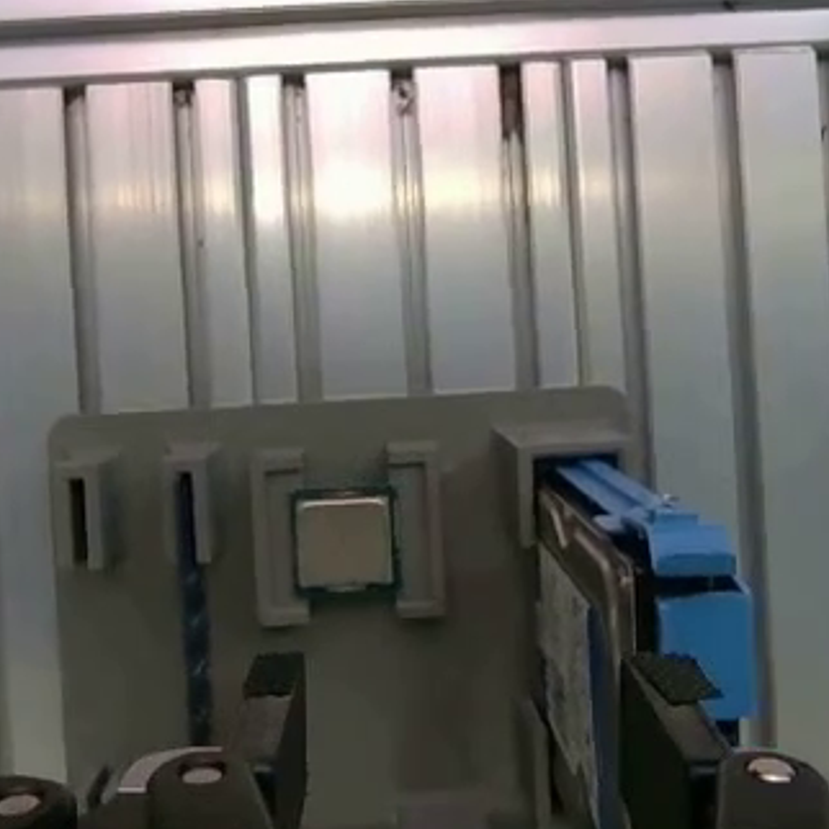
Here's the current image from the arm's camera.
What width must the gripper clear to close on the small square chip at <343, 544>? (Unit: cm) 3.4
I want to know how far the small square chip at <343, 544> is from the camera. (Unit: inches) 13.8
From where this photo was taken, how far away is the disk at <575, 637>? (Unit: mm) 277
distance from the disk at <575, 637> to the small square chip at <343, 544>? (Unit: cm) 10.0
